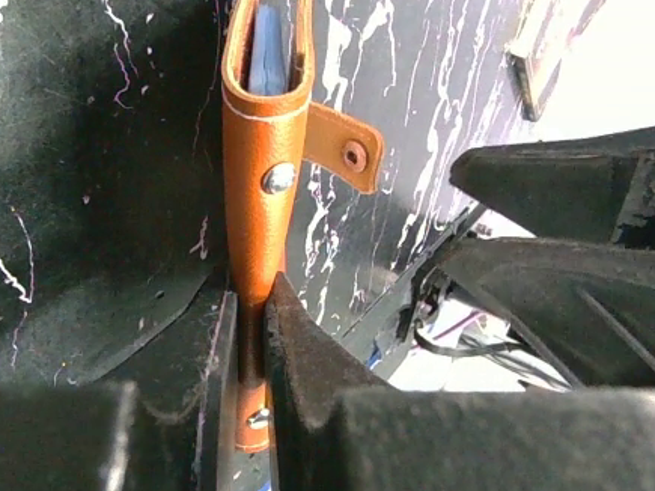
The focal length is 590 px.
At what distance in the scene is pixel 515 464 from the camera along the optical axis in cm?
3.3

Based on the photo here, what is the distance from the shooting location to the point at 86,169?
128 mm

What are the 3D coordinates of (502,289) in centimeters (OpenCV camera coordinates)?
(5.0, 1.3, 17.9)

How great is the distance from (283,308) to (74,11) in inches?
2.80

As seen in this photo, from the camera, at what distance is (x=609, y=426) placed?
0.114 ft

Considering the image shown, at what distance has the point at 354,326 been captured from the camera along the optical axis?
0.38m

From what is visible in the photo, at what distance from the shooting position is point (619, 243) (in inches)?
8.68

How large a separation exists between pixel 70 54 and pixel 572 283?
0.14m

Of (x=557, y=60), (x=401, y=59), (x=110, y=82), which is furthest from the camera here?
(x=557, y=60)

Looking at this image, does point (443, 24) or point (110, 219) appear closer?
point (110, 219)

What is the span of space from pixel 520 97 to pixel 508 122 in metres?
0.03

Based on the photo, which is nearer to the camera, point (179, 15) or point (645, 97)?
point (179, 15)

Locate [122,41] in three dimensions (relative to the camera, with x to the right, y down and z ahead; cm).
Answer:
(-4.5, -4.5, 12.2)

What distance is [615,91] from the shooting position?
686 millimetres

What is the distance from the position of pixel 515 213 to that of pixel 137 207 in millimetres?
137

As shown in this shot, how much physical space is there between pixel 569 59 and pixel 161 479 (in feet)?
2.32

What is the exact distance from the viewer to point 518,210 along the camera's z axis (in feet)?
0.72

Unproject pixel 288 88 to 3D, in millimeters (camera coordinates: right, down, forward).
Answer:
(-8, -30, 111)

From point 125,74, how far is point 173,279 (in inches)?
2.77

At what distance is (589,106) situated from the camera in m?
0.71

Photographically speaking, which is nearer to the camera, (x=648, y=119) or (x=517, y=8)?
(x=517, y=8)

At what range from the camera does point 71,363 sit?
0.15 metres

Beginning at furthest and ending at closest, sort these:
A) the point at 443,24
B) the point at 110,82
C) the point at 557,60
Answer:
the point at 557,60
the point at 443,24
the point at 110,82
